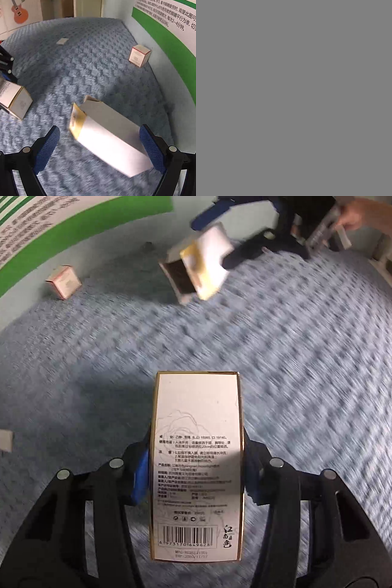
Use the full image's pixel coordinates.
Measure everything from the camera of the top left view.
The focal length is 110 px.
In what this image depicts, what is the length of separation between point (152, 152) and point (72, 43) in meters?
0.36

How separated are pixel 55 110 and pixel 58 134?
0.09 meters

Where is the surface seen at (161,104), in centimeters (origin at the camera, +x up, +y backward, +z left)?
(-1.3, -20.5, -13.2)

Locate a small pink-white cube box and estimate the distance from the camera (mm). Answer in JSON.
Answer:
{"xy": [139, 56], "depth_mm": 247}

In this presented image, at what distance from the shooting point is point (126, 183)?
0.403ft

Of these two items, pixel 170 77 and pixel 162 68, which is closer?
pixel 170 77

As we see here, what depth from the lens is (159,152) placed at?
6.6cm

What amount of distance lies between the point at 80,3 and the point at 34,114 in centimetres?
176.9

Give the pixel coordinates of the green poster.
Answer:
(189,20)

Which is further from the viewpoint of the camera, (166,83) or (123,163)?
(166,83)

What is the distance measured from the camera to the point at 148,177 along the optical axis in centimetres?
12.6

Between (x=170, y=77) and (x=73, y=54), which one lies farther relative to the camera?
(x=73, y=54)

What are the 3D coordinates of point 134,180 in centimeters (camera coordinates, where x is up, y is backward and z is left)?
(-12.1, -12.5, -5.3)

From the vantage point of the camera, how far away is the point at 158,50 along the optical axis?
23.0cm

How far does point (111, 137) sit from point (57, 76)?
0.620ft

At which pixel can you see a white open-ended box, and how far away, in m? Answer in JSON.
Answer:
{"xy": [109, 138], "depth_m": 0.112}

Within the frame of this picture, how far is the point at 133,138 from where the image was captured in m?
0.11

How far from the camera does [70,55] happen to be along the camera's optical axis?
0.28 m

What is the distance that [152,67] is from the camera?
0.27 metres

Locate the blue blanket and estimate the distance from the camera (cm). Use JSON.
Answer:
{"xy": [89, 73], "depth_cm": 24.4}

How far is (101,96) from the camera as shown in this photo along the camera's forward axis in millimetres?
209
